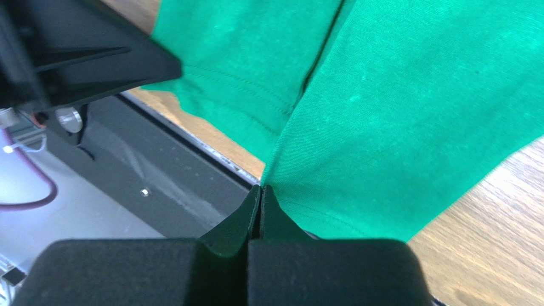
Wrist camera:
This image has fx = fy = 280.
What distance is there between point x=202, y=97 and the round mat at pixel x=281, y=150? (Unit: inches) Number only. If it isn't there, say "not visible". not visible
Give the pixel coordinates of a green cloth. If it isn't there, say "not visible". x=395, y=108
how far between point x=47, y=70 and point x=426, y=225
(Unit: inches) Number only. 9.4
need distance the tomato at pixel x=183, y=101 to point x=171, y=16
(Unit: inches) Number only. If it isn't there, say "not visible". not visible
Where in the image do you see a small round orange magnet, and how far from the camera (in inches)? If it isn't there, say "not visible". not visible
Length of the straight line joining point x=271, y=26 and point x=443, y=228? (Unit: inches) Number only. 6.8
